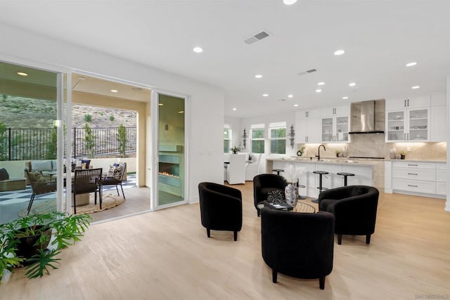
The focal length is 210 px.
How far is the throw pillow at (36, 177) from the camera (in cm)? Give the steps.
Endpoints: (27, 178), (44, 178)
True size ≈ 23.6 cm
Size in pixels = 44 − 27 = 17 px
Distance from the camera = focal length × true size / size in pixels = 210 × 23.6 / 17 = 291.5 cm
